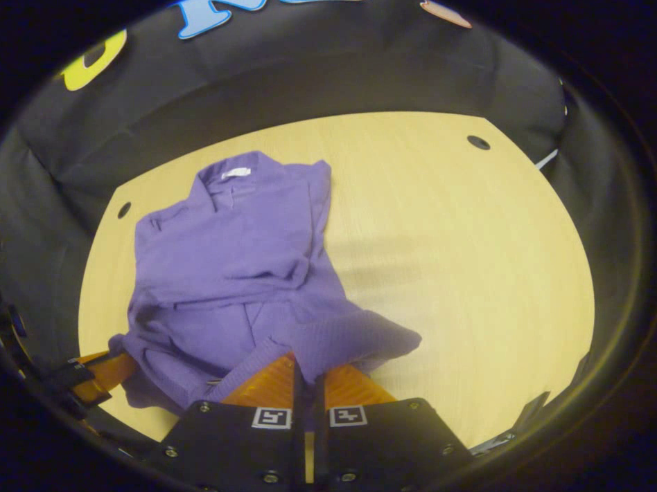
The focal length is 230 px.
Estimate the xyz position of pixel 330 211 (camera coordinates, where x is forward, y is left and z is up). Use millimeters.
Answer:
(304, -3, 55)

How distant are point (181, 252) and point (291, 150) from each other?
28.3 centimetres

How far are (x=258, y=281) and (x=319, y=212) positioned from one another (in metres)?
0.12

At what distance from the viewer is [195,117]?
13.95 inches

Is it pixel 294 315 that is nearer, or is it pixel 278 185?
pixel 294 315

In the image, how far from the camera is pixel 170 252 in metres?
0.26

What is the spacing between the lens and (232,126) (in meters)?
0.41

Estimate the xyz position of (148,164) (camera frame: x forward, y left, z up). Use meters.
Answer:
(0.432, 0.499, 0.273)

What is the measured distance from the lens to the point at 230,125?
1.326 feet

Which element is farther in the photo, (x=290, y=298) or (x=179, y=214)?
(x=179, y=214)

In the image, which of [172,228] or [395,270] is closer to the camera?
[395,270]

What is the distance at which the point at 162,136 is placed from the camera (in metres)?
0.37

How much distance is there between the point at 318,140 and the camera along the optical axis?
15.27 inches

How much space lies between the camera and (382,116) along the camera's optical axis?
416 millimetres

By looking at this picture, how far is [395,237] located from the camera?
275 mm

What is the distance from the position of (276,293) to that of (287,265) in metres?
0.05

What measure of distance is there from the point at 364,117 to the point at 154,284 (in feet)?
1.77
